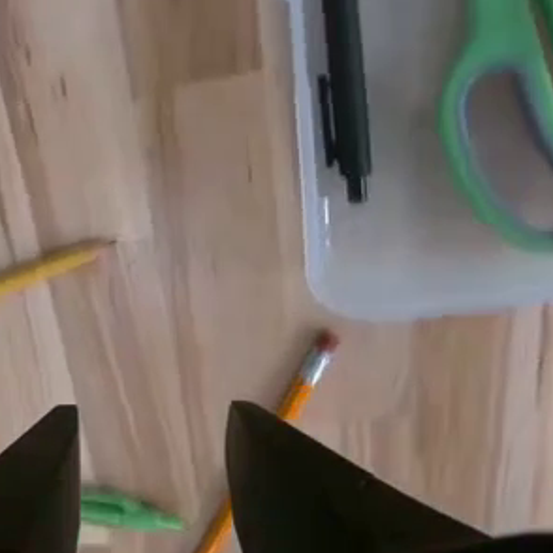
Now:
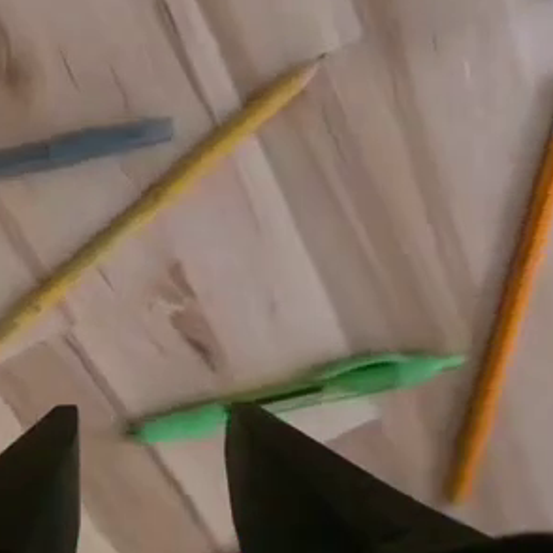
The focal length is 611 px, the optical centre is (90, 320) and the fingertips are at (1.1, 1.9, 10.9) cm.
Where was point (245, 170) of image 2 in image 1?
[32, 307]
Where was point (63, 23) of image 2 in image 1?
out of view
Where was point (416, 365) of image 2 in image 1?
[142, 516]
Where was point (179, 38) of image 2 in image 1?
out of view
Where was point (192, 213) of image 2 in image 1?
out of view
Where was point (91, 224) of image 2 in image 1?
out of view
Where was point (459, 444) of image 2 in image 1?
out of view
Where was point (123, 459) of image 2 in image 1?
out of view
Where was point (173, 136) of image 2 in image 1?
out of view
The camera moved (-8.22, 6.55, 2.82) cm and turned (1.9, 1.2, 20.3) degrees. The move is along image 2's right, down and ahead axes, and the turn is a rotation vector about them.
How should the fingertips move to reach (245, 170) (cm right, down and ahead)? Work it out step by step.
In image 1: (32, 307)
Lens distortion: small
Without the rotation = (32, 307) rotated by (-1.9, -1.2, -20.3) degrees = (22, 350)
Parallax in x = 22 − 245 = -223 px
Pixels from centre = 22 − 90 = -68 px
Depth = (focal length × move right − pixels from centre × move ahead) ÷ parallax = (611 × (-8.22) − (-68) × 2.82) ÷ (-223) = (-5022.42 − (-191.76)) ÷ (-223) = -4830.66 ÷ (-223) = 21.7 cm
Right of the camera = (x − centre x) × depth ÷ focal length = (245 − 90) × 21.7 ÷ 611 = 5.5 cm
Down from the camera = (y − centre y) × depth ÷ focal length = (170 − 320) × 21.7 ÷ 611 = -5.3 cm
From the fingertips = (right, down, depth) − fingertips = (5.5, -5.3, 21.7) − (1.1, 1.9, 10.9) = (4.4, -7.2, 10.8) cm
Between the fingers? no
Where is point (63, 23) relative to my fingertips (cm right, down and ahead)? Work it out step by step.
In image 1: out of view, so can't triangulate
Depth ≈ 19.7 cm
Right of the camera = (x − centre x) × depth ÷ focal length = (63 − 90) × 19.7 ÷ 611 = -0.9 cm
Down from the camera = (y − centre y) × depth ÷ focal length = (23 − 320) × 19.7 ÷ 611 = -9.6 cm
From the fingertips = (right, down, depth) − fingertips = (-0.9, -9.6, 19.7) − (1.1, 1.9, 10.9) = (-2.0, -11.5, 8.8) cm
Between the fingers? no
